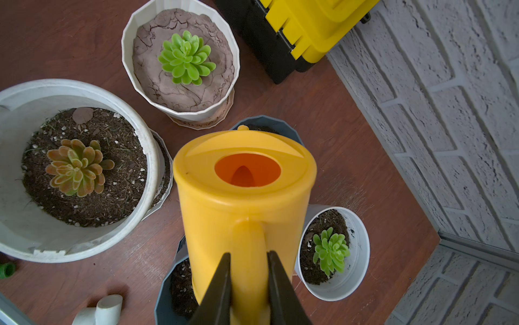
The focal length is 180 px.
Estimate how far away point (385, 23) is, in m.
0.34
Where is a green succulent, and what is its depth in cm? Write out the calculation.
Pixel: (184, 53)
Opposite edges: (170, 72), (204, 45)
Span in the image = √((204 - 170)² + (72 - 45)²) = 43 px
True span ≈ 5.6 cm
Distance = focal length · true span / span in the image = 180 · 5.6 / 43 = 23.4 cm
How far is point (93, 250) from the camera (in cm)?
18.6
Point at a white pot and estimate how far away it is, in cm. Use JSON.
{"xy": [36, 238], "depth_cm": 18.5}
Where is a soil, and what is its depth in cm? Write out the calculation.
Pixel: (96, 210)
Opposite edges: (84, 123), (84, 226)
Span in the image = 226 - 123 = 103 px
True span ≈ 12.0 cm
Distance = focal length · true span / span in the image = 180 · 12.0 / 103 = 21.0 cm
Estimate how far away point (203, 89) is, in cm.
25.2
